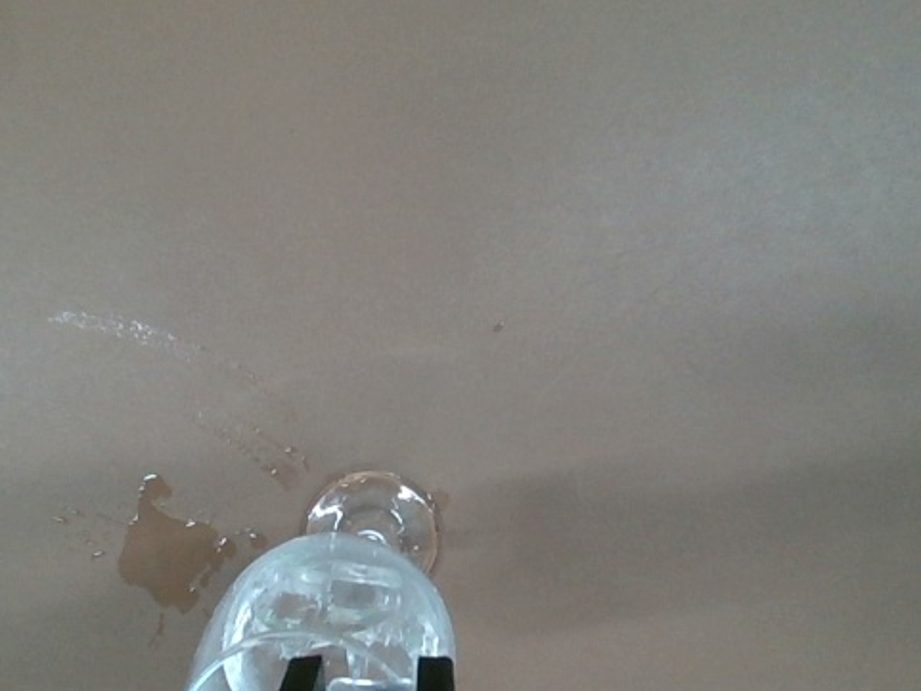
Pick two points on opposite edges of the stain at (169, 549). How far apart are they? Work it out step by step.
True size: about 4.7 cm
Edges: (132, 521), (207, 578)
Size in the image = sqrt((207 - 132)^2 + (578 - 521)^2) = 94 px
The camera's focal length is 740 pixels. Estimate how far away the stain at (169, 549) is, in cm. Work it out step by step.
Distance = focal length * true size / size in the image = 740 * 4.7 / 94 = 37.0 cm
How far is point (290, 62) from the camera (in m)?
0.34
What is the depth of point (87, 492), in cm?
37.3
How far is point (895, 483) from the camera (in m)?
0.36
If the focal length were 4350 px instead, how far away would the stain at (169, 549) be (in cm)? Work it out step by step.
Distance = focal length * true size / size in the image = 4350 * 4.7 / 94 = 217.5 cm
